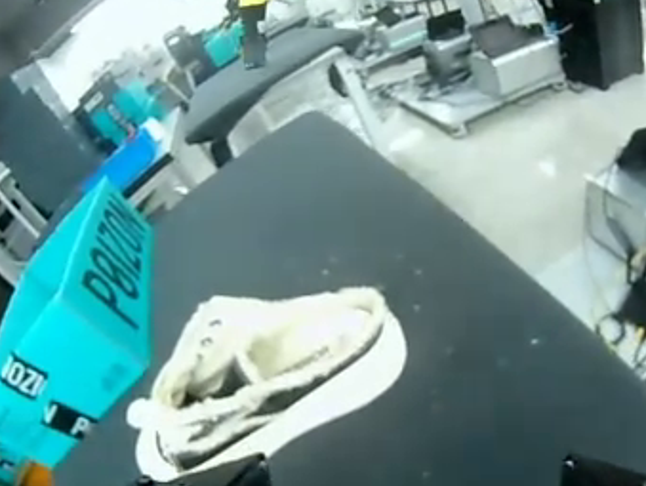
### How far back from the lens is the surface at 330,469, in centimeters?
25.9 centimeters.

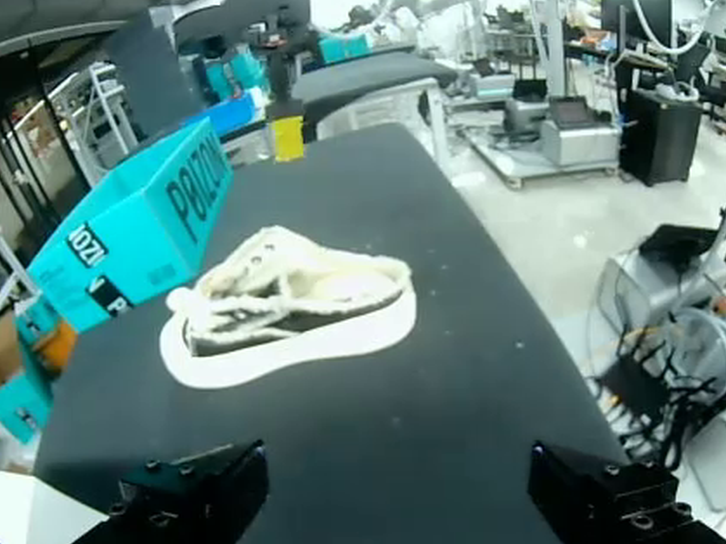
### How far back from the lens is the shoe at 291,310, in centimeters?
27.3 centimeters.

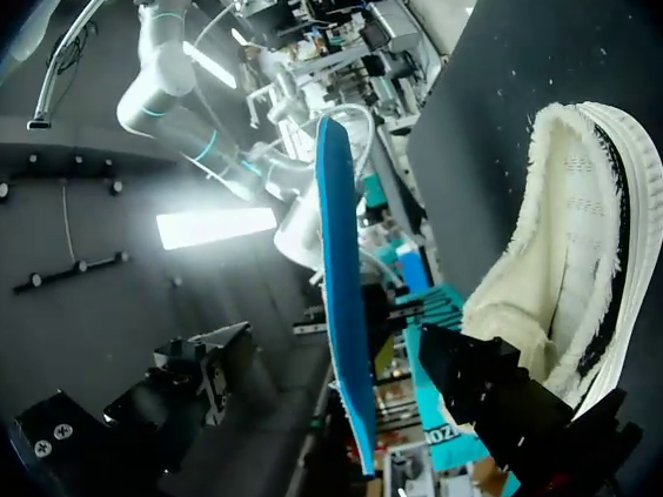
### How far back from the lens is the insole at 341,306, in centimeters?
10.4 centimeters.

